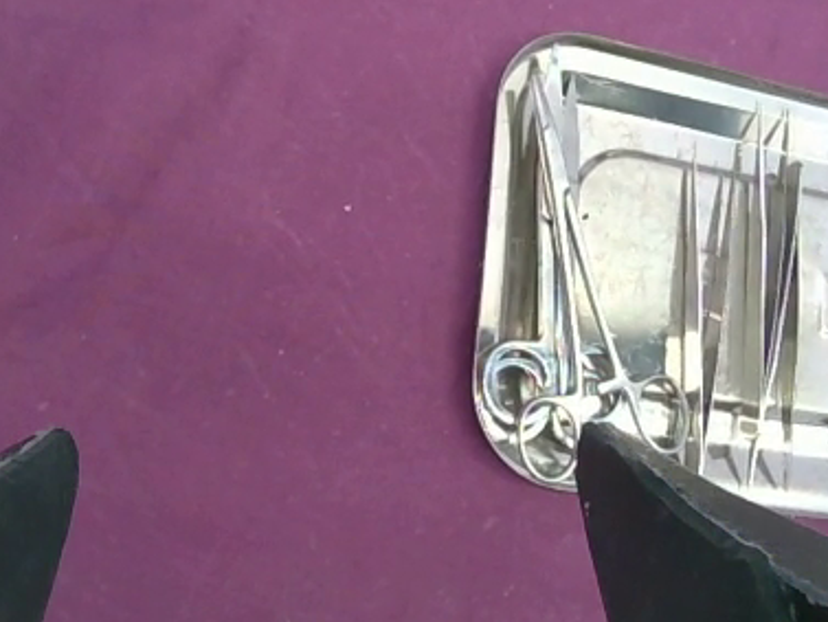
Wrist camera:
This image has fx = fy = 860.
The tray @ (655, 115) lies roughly 23.6 centimetres from the fingertips.
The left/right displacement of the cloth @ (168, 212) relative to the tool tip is 5.8 centimetres left.
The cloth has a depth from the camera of 27.6 centimetres.
